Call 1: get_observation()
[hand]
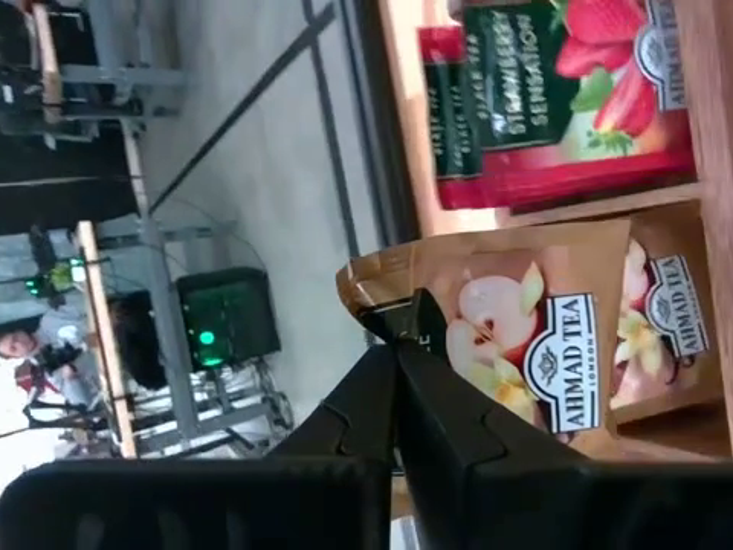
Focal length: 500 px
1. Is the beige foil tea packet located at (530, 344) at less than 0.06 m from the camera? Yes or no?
no
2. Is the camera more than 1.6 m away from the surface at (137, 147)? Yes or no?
yes
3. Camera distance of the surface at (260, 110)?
2.23 m
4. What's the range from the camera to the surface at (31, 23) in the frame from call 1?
2.66 m
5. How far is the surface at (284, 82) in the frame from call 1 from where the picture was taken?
2.01 m
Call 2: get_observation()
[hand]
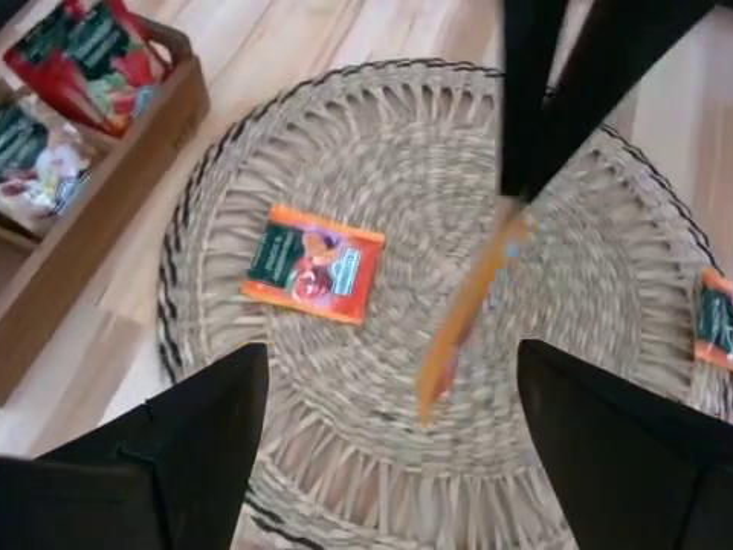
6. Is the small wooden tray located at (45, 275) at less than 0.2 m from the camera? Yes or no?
no
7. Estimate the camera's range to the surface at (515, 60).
0.11 m
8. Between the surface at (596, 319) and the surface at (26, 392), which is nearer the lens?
the surface at (26, 392)
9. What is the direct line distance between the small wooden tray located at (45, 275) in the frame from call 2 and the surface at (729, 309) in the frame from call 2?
0.42 m
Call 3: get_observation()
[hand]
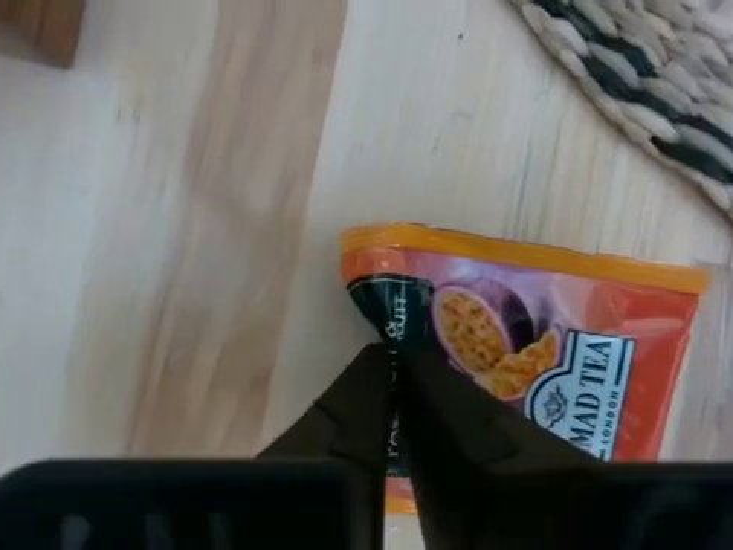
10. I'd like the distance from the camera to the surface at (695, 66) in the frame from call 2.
0.43 m
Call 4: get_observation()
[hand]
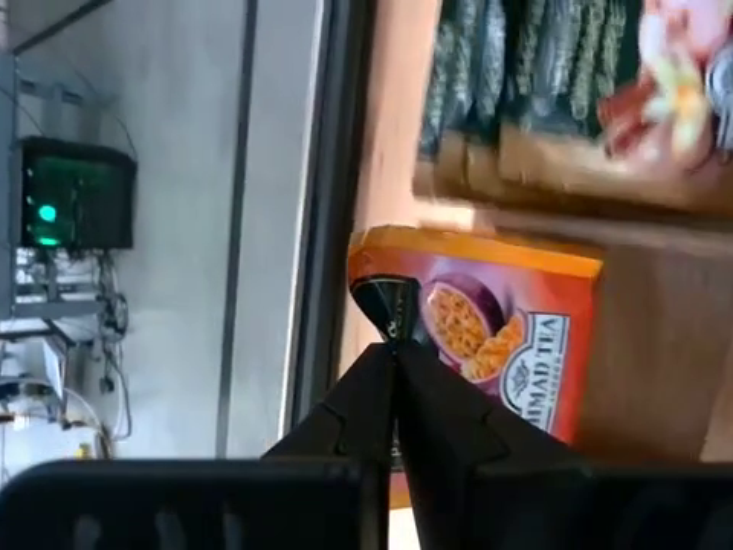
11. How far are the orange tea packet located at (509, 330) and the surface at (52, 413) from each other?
3.23 m
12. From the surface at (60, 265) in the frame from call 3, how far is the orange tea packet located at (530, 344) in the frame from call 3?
0.09 m
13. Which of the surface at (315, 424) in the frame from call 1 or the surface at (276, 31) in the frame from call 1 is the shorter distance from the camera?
the surface at (315, 424) in the frame from call 1
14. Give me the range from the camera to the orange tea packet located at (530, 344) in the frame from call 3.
0.09 m
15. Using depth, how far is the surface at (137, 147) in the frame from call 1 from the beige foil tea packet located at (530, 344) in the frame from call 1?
4.21 m
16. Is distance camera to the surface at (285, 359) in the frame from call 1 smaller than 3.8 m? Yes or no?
yes
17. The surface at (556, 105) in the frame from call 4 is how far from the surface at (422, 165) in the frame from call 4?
0.03 m
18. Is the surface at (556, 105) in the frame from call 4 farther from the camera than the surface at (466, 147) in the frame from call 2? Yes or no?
no
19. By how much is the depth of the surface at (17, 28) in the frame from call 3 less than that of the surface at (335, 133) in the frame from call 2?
0.27 m
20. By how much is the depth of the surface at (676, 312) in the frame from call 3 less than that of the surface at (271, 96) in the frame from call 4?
1.48 m
